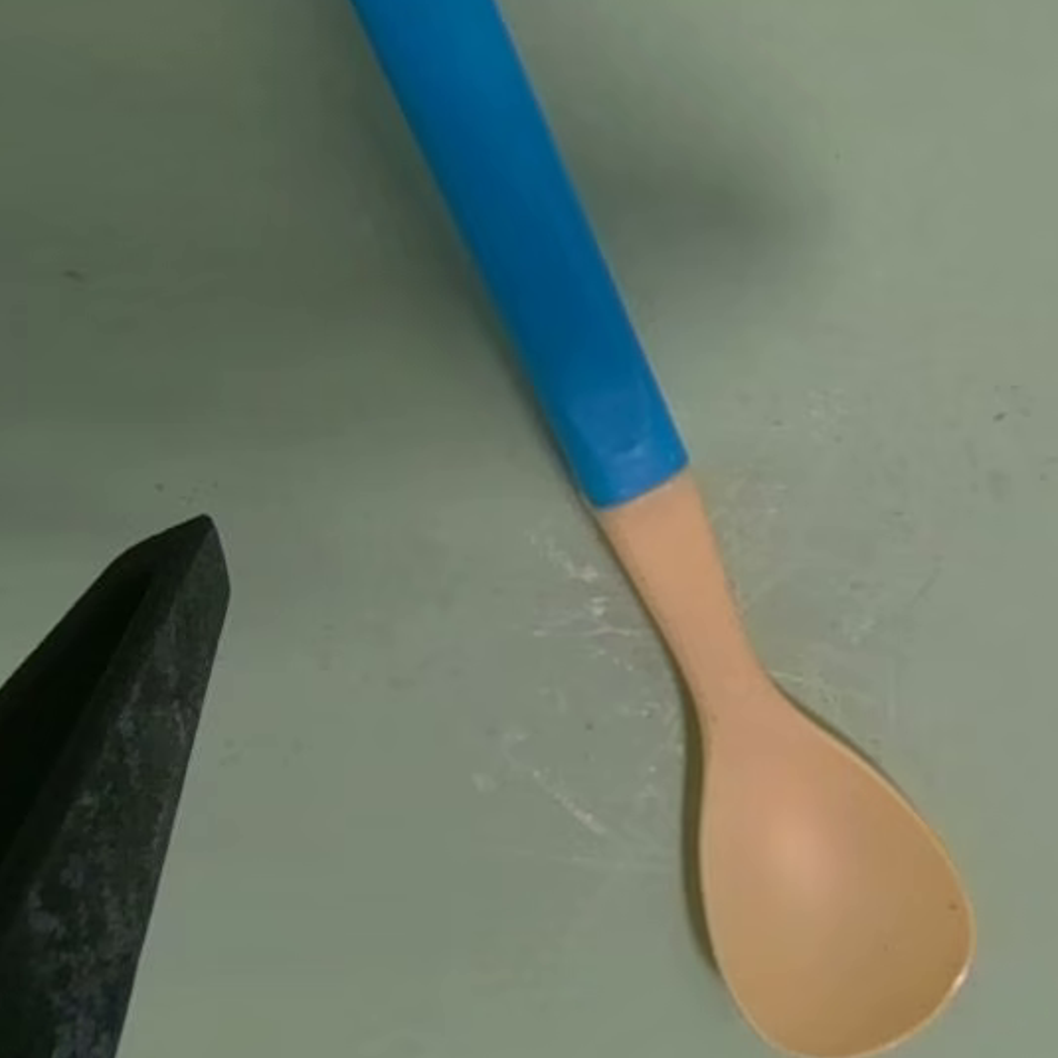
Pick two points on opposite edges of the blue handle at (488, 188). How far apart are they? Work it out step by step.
True size ≈ 1.4 cm
Endpoints: (448, 206), (561, 157)
Size in the image = √((561 − 448)² + (206 − 157)²) = 123 px
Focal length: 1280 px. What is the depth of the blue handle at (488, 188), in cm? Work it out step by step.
Depth = focal length × true size ÷ size in the image = 1280 × 1.4 ÷ 123 = 14.6 cm
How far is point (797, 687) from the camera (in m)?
0.195
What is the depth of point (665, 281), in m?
0.171
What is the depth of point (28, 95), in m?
0.147
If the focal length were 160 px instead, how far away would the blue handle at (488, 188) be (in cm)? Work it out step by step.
Depth = focal length × true size ÷ size in the image = 160 × 1.4 ÷ 123 = 1.8 cm
